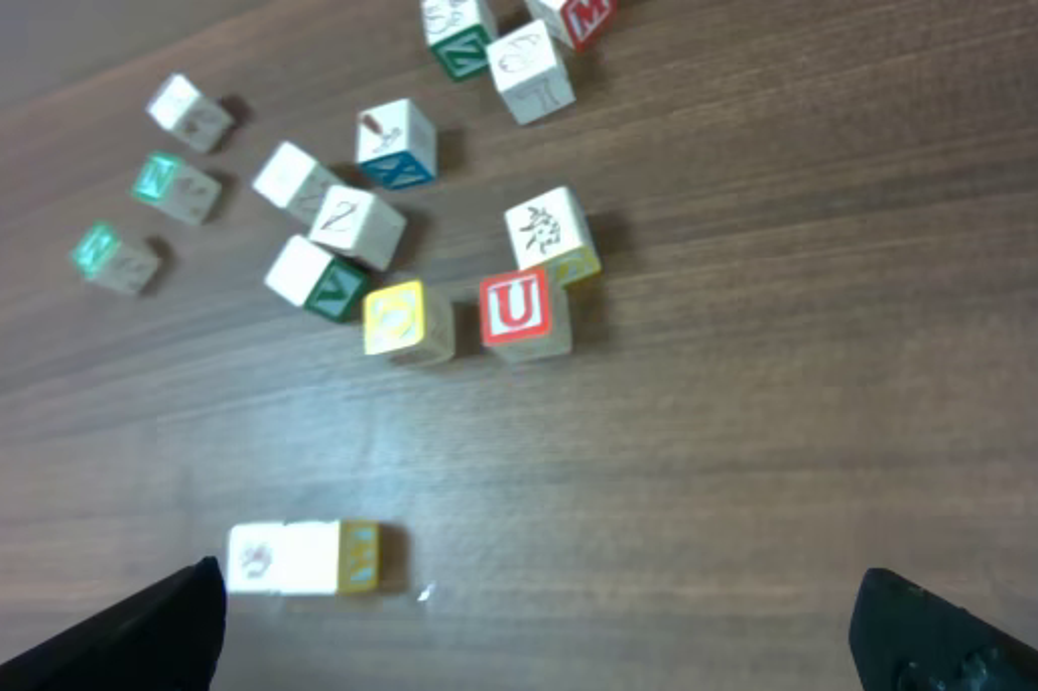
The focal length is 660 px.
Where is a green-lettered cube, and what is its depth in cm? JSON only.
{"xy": [317, 281], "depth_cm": 31.7}
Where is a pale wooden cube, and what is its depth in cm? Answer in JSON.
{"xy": [188, 113], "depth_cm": 39.3}
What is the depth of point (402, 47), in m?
0.378
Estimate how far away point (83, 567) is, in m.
0.366
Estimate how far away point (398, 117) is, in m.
0.324
